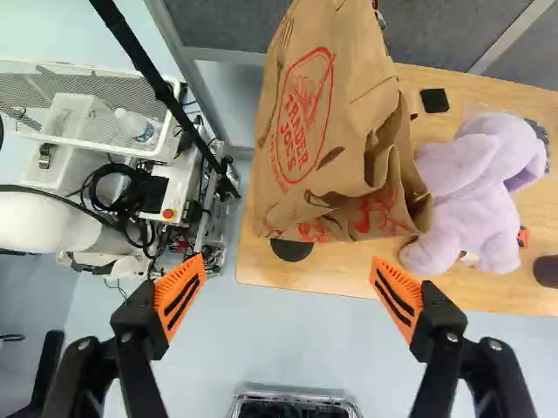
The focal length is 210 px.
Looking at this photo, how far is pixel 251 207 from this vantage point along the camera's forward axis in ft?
1.497

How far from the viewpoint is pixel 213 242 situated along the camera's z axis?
982 mm

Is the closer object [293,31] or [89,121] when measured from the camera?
[293,31]

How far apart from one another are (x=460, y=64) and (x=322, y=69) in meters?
0.585

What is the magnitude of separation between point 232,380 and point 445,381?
122.0 cm

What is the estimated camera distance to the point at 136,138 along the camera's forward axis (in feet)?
1.815

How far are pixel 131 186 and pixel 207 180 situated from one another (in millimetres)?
261

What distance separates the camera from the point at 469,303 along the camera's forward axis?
1.421 ft

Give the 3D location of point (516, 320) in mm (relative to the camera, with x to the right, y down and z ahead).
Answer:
(1234, 554, 1081)

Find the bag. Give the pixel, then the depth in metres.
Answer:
[332, 131], 0.225 metres

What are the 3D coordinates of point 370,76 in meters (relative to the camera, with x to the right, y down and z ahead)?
(0.072, -0.123, 0.180)

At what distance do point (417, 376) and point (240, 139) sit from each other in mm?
1488

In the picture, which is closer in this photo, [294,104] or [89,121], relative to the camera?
[294,104]

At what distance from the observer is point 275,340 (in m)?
1.046

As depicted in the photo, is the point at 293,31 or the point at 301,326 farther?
the point at 301,326

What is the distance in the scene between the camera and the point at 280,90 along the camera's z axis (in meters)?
0.364

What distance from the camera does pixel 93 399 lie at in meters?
0.089

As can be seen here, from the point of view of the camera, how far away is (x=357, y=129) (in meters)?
0.188
